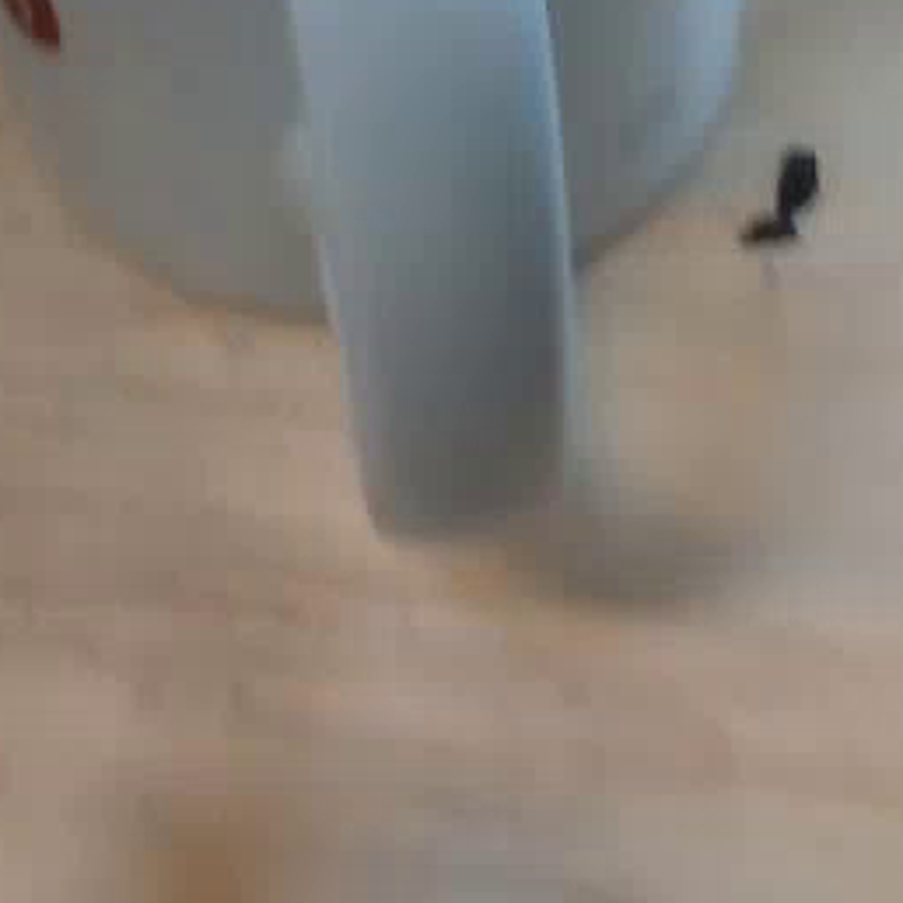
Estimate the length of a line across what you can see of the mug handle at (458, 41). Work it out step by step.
Physical size ≈ 1.6 cm
Opposite edges: (298, 70), (546, 26)
Size in the image = √((546 - 298)² + (70 - 26)²) = 252 px
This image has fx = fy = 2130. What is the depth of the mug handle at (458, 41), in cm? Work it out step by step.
Distance from the camera = focal length × physical size / size in the image = 2130 × 1.6 / 252 = 13.5 cm
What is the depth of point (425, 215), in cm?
14.1
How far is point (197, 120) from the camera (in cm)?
19.4
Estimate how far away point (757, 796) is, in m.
0.18
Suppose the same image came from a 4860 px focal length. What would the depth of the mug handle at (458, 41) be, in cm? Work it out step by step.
Distance from the camera = focal length × physical size / size in the image = 4860 × 1.6 / 252 = 30.9 cm
